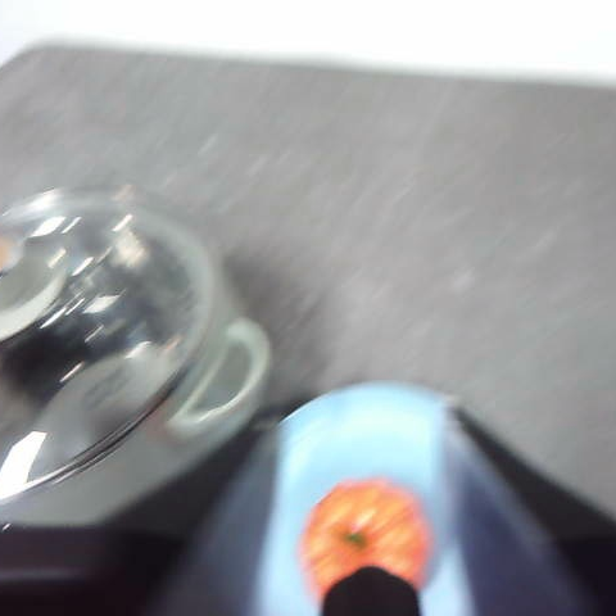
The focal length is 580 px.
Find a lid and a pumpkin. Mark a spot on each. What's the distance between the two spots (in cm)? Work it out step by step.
Lid: pixel (90, 358), depth ≈ 47.3 cm
Pumpkin: pixel (367, 522), depth ≈ 34.3 cm
Difference across the image ≈ 24.0 cm
Depth difference = 47.3 - 34.3 = 13.0 cm
Total distance = √(difference across the image² + depth difference²) = √(24.0² + 13.0²) = 27.3 cm
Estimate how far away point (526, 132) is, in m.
0.638
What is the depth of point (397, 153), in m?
0.643
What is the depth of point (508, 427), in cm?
43.1
